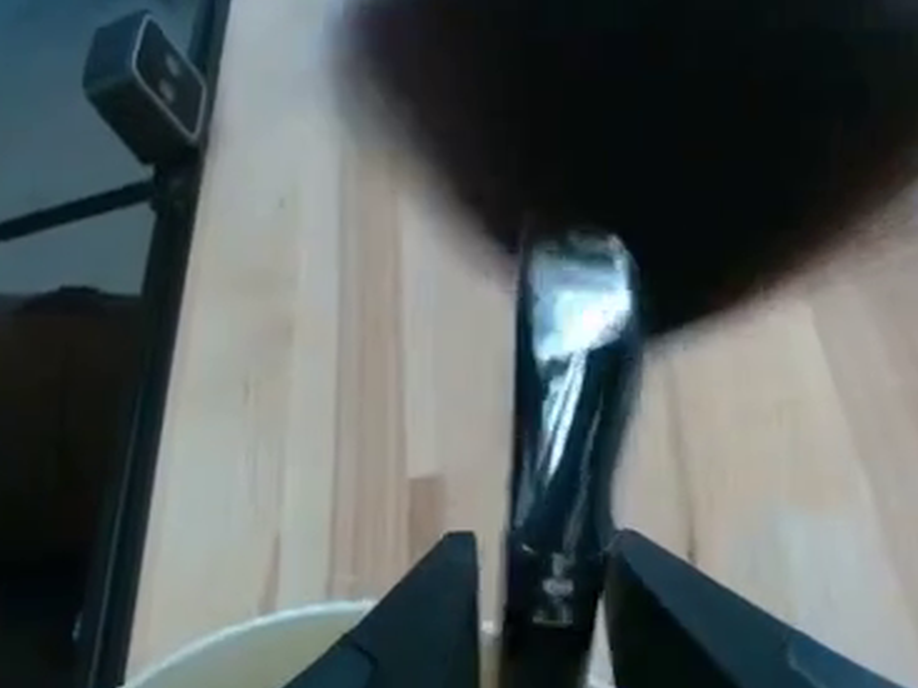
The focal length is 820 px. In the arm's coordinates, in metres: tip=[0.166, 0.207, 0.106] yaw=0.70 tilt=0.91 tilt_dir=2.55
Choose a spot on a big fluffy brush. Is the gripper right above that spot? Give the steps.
Big fluffy brush: at (564, 466)
Spot straight below the gripper: (556, 572)
Offset right in the image ≈ 0.006 m
Offset up in the image ≈ 0.007 m
Image right, in the arm's axes = (cos(yaw), sin(yaw)) = (cos(0.70), sin(0.70)) = (0.765, 0.644)
Image up, in the arm's axes = (-sin(yaw), cos(yaw)) = (-0.644, 0.765)
Move = offset right × image right + offset up × image up = 0.006 × (0.765, 0.644) + 0.007 × (-0.644, 0.765) = (0.000, 0.009) m
Target = tip + move = (0.166, 0.207) + (0.000, 0.009) = (0.166, 0.216) m
Length of the move = √(0.000² + 0.009²) = 0.009 m
Lined up (within 0.02 m)? 0.009 < 0.02, so yes
